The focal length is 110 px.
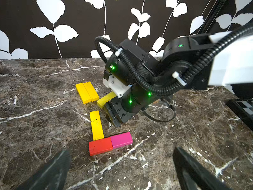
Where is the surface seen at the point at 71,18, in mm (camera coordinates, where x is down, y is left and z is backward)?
(-331, 253, -467)

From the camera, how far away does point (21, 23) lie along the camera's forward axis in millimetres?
413

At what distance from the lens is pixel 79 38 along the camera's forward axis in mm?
532

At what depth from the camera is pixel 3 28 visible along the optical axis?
1.316ft

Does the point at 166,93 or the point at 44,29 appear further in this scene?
the point at 44,29

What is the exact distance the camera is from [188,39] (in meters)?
0.167

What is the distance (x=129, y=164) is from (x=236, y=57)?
284mm

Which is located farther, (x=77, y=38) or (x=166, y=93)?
(x=77, y=38)

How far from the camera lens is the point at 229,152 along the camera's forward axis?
0.364 meters

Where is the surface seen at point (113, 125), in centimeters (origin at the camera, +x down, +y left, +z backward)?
(9.1, 4.4, -34.2)

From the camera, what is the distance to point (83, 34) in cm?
52.5

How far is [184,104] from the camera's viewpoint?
18.67 inches

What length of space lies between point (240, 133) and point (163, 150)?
335 mm

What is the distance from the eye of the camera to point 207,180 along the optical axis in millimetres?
64

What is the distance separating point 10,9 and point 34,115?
0.413 meters

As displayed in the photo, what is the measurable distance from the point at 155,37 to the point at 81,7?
444 millimetres

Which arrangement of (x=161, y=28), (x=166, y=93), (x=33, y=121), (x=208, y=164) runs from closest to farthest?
(x=166, y=93), (x=33, y=121), (x=208, y=164), (x=161, y=28)
